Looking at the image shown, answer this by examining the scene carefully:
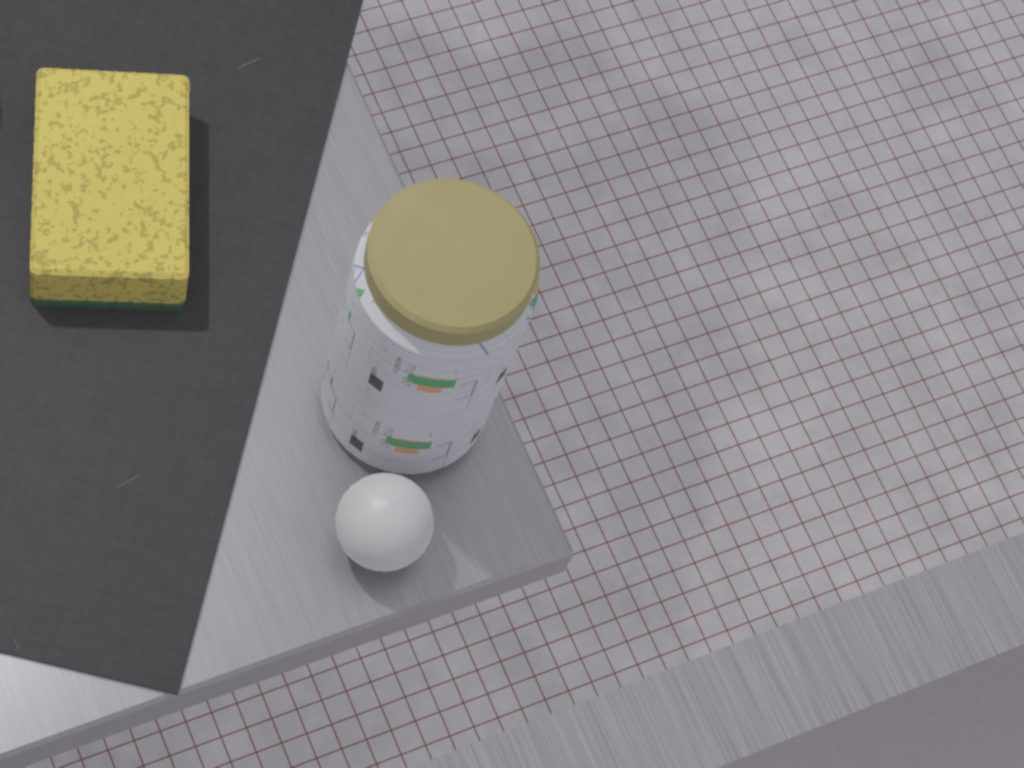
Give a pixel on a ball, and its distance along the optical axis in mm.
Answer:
(384, 522), 969 mm

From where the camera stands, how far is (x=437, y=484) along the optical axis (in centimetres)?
102.6

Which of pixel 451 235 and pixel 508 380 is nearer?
pixel 451 235

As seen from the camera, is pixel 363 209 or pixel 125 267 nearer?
pixel 125 267

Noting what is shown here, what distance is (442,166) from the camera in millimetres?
2056

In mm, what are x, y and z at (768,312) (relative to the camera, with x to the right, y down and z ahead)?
(232, -65, 2056)

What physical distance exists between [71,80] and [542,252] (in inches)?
40.44

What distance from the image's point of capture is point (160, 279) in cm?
100.6

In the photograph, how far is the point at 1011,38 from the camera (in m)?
2.24

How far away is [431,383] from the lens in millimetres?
932

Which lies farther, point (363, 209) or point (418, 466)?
point (363, 209)

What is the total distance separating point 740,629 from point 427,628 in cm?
26.8

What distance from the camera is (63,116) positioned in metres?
1.03

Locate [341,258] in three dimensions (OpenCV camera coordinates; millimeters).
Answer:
(-80, -59, 1065)

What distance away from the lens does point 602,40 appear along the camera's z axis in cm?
214.7

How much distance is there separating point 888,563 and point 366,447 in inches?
41.43

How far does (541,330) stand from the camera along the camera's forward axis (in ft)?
6.58

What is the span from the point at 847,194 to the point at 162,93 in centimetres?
118.3
